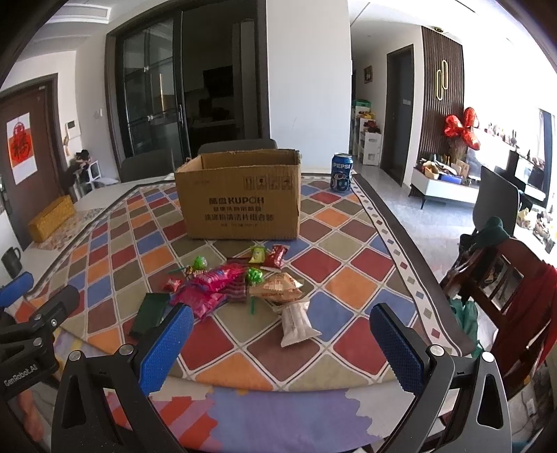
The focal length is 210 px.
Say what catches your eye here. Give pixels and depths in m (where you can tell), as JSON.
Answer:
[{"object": "white packet", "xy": [296, 322], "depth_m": 0.245}, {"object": "tan bag", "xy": [277, 288], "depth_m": 0.268}, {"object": "open cardboard box", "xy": [240, 199], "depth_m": 0.371}, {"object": "red wooden chair", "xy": [483, 303]}, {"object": "dark green packet", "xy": [150, 310], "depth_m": 0.274}, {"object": "Pepsi can", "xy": [342, 172], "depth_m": 0.582}]

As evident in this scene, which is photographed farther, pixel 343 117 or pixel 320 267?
pixel 343 117

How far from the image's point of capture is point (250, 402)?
0.184 metres

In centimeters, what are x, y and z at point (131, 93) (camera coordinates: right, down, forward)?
(-141.4, -137.4, 128.6)

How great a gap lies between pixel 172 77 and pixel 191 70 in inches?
84.10

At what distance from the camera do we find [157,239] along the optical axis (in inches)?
17.60

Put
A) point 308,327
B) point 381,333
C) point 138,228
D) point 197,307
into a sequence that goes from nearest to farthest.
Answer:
point 381,333 < point 308,327 < point 197,307 < point 138,228

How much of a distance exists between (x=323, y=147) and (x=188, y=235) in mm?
1383

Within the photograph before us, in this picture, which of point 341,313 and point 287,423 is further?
point 341,313

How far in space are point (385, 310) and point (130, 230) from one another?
61.2cm

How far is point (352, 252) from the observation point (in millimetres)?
393

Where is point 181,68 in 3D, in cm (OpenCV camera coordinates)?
(-82.6, -142.0, 120.6)

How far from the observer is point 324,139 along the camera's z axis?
1471 mm

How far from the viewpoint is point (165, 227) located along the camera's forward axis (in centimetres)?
48.7

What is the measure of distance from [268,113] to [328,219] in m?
1.244

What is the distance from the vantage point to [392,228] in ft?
1.495

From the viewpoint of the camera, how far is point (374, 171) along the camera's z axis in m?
3.149

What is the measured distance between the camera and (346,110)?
1.326 m
